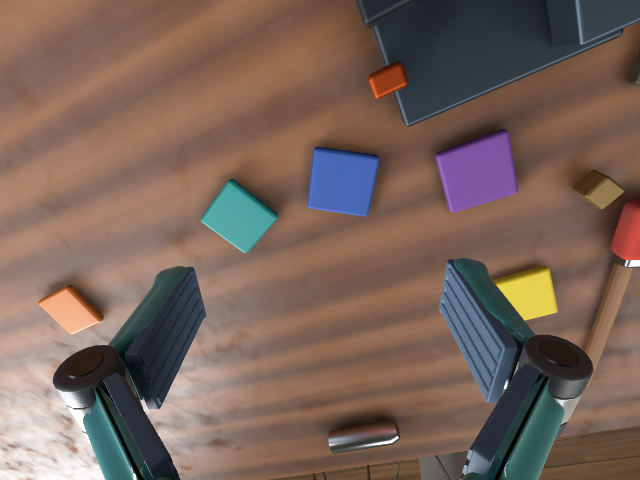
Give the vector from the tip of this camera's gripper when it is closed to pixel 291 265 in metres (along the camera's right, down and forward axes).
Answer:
(-0.025, 0.004, 0.163)

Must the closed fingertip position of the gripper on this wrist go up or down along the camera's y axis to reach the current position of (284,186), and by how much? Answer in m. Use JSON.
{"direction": "up", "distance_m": 0.061}

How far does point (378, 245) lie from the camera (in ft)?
0.919

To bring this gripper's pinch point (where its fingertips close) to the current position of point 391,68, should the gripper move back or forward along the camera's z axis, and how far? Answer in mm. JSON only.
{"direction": "forward", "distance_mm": 47}

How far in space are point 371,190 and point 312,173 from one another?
4.5cm

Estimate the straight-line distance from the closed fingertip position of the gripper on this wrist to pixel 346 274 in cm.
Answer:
16.4

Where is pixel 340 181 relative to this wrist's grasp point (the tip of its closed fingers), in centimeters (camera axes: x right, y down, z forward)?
(1.5, -6.2, 11.4)

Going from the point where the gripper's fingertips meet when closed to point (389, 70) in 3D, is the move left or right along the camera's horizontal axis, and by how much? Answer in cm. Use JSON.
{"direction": "right", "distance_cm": 3.7}

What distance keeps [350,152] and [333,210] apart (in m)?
0.046

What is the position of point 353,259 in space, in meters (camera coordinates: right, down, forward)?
(0.029, 0.017, 0.289)

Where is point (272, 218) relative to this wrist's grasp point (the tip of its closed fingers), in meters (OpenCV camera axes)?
(-0.038, -0.036, 0.134)

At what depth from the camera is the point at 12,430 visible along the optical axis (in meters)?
0.476

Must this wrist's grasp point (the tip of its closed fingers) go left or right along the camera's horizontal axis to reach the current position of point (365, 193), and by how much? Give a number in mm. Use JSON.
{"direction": "right", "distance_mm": 34}

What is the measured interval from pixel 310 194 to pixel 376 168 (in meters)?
0.053

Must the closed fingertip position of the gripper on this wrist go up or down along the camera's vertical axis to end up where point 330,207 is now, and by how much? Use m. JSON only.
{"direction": "up", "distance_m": 0.044}

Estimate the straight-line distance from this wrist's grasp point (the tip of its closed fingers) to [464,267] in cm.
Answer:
5.4

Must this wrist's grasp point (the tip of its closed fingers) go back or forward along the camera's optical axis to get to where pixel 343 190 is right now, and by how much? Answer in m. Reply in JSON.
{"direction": "forward", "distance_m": 0.117}

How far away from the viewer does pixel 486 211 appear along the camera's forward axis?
0.843ft

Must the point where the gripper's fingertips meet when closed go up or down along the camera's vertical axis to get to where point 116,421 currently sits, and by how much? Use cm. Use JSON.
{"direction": "down", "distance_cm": 2.1}

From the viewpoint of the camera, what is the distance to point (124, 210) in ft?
0.950
